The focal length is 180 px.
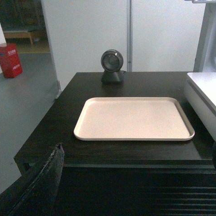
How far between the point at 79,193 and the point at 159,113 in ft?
1.02

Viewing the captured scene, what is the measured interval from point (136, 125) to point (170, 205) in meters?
0.22

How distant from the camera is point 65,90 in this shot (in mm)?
734

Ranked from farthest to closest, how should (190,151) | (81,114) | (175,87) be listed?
(175,87)
(81,114)
(190,151)

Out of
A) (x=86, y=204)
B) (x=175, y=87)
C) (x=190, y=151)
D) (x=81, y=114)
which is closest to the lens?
(x=190, y=151)

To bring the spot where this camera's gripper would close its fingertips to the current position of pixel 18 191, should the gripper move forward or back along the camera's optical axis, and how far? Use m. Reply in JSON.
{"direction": "back", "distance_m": 0.029}

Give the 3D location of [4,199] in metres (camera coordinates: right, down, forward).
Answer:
(-0.037, 0.033, 0.067)

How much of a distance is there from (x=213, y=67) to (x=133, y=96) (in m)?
0.32

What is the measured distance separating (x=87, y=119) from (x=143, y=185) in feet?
0.78

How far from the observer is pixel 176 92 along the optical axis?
26.04 inches

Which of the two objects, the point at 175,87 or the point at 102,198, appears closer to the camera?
the point at 102,198

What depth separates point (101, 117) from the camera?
542 millimetres

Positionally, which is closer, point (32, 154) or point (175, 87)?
point (32, 154)

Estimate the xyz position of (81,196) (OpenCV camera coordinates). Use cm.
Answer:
(-6.5, 21.9, 44.8)

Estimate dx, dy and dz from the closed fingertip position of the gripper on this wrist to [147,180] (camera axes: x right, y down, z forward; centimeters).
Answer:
(7.4, 14.0, 30.5)

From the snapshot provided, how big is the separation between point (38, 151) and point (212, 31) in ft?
2.12

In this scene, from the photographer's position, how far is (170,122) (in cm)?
49.0

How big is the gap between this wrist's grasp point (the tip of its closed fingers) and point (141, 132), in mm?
372

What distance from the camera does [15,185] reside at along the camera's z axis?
73 mm

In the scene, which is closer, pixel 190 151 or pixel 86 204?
pixel 190 151

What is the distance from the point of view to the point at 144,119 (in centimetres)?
51.3

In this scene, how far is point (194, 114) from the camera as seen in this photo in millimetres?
520

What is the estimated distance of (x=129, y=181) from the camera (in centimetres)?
40.9

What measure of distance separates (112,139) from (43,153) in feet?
0.53

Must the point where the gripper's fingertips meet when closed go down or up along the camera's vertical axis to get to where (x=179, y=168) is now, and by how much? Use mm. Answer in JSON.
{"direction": "down", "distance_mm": 107}

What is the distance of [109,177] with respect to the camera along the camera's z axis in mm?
409

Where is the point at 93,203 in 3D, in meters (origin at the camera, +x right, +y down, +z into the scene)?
(-0.037, 0.242, 0.456)
